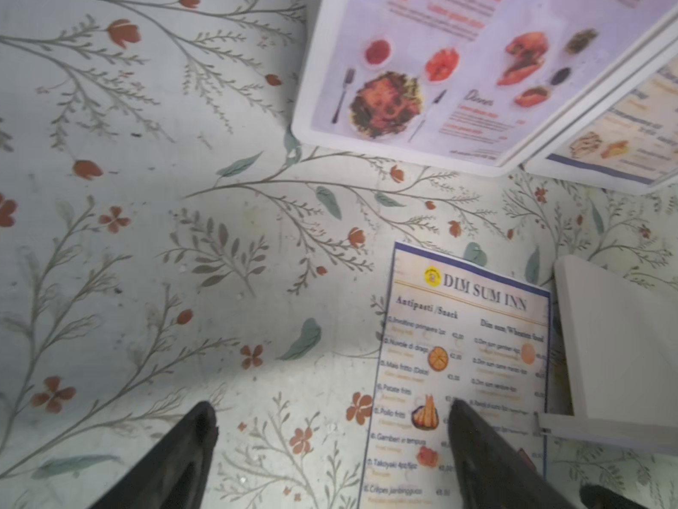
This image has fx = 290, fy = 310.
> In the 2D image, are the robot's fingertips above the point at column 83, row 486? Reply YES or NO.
YES
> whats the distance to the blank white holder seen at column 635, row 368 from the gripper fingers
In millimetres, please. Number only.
292
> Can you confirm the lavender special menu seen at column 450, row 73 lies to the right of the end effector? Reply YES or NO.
YES
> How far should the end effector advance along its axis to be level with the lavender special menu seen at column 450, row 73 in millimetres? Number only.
98
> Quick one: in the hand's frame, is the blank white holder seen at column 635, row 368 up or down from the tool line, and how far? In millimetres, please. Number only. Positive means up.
-99
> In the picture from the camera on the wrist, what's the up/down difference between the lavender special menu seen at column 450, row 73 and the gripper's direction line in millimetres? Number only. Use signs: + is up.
+97
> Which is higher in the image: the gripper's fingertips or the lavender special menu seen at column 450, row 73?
the lavender special menu seen at column 450, row 73
